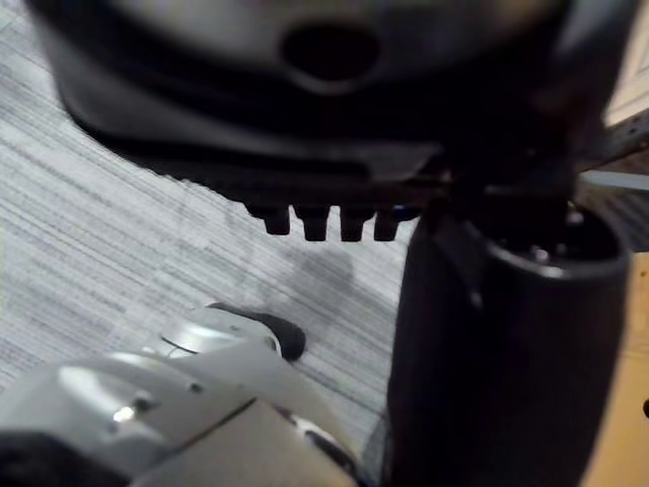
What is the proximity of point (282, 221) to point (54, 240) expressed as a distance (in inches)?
21.34

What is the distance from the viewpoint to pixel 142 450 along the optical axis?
0.07 meters

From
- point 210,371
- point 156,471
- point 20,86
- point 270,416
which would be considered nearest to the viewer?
point 156,471

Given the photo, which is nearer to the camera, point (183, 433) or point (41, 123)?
point (183, 433)

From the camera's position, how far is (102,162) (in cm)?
50.2

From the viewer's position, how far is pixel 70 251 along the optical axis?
495 millimetres

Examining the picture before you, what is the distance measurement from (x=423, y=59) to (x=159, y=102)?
2.36 inches

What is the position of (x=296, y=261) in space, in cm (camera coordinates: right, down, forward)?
(-7.7, 0.2, 55.5)

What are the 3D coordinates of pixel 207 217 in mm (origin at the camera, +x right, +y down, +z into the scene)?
(-229, -75, 530)

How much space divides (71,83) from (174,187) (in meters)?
0.50

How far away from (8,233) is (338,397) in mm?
614

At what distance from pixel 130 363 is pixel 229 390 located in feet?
0.16

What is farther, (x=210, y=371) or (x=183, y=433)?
(x=210, y=371)

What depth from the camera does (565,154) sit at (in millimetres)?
66

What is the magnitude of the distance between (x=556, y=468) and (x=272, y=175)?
95 millimetres

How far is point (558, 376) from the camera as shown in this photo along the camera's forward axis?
0.06 metres

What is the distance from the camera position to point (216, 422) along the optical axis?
0.10 metres

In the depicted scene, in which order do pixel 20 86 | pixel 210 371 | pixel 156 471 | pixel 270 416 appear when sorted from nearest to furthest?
pixel 156 471, pixel 270 416, pixel 210 371, pixel 20 86

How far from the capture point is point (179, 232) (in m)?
0.52

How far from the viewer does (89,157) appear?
0.50m

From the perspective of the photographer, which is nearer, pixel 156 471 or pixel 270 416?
pixel 156 471

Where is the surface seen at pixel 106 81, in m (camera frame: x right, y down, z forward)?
(-0.053, -0.041, 0.069)

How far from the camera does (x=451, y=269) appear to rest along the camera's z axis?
55 millimetres
